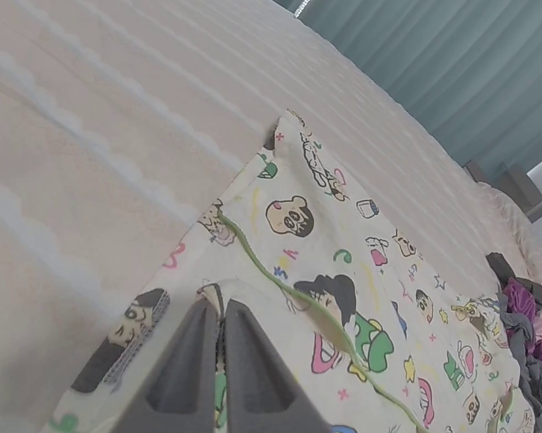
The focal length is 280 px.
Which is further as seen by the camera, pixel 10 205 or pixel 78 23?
pixel 78 23

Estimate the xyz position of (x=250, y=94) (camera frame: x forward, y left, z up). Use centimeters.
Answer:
(33.5, 2.3, 15.3)

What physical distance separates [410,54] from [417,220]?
3.997 ft

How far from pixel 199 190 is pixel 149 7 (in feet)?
1.079

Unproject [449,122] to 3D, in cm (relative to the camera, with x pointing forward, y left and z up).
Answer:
(145.1, -104.0, 48.1)

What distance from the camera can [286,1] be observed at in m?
1.141

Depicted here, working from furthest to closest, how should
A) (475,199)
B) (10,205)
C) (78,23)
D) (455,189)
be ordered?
(475,199) → (455,189) → (78,23) → (10,205)

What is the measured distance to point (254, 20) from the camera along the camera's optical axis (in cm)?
57.3

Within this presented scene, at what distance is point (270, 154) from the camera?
28.0cm

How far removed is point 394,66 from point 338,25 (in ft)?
1.190

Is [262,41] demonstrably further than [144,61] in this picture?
Yes

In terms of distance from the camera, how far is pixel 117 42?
0.231 meters

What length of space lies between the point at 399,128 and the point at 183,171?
0.757 m

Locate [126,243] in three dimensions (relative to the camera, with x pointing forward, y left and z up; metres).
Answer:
(0.149, 0.081, -0.018)

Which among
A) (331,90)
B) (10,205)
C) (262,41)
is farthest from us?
(331,90)

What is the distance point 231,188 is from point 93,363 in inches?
6.04

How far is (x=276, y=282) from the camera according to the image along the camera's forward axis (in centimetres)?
20.0

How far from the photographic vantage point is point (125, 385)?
0.370ft

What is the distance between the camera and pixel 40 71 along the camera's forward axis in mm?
156

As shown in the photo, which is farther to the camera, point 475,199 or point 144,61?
point 475,199

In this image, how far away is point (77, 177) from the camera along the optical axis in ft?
0.478

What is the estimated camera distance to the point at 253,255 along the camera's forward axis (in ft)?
0.661

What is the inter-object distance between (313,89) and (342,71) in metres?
0.362
